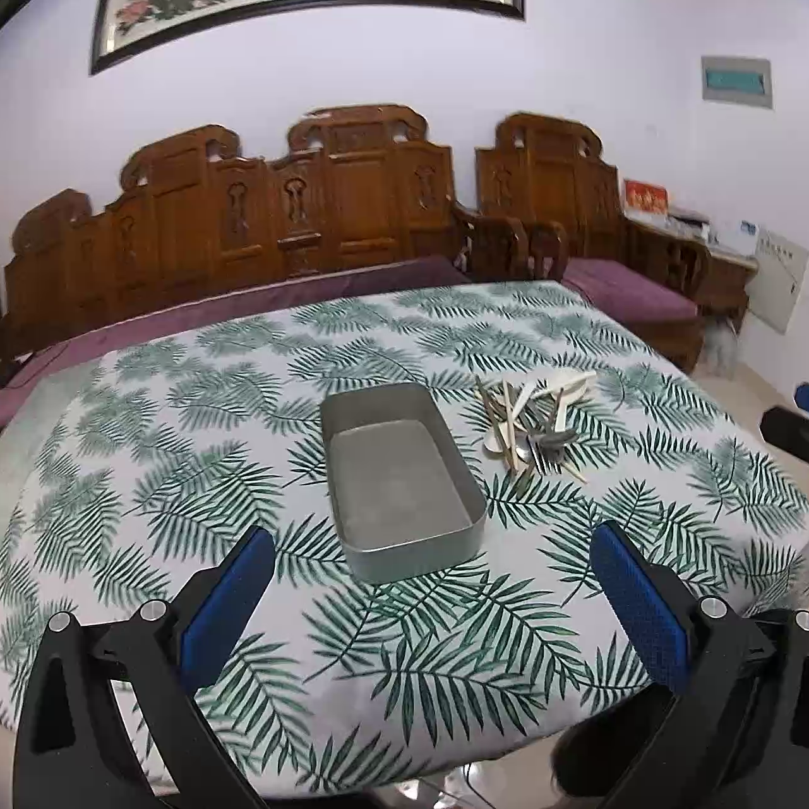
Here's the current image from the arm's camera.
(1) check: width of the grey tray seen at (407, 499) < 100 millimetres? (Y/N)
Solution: N
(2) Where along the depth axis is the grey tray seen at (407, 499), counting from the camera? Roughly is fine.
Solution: Looks like 37 centimetres.
